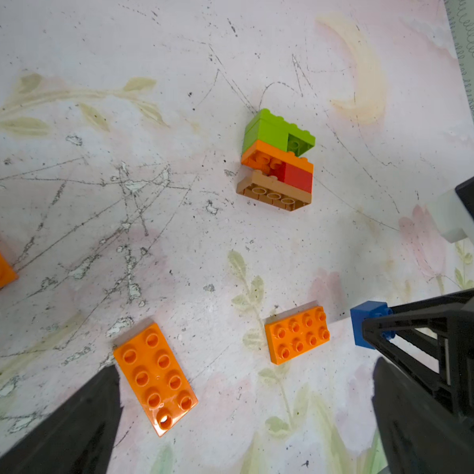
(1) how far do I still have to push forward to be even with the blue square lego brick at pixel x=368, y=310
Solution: 0.12 meters
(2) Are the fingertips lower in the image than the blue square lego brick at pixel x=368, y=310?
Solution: Yes
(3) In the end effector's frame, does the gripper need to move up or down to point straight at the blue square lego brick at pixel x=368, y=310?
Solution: Down
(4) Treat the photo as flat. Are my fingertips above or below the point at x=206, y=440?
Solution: Above
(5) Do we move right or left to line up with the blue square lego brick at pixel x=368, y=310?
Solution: Right
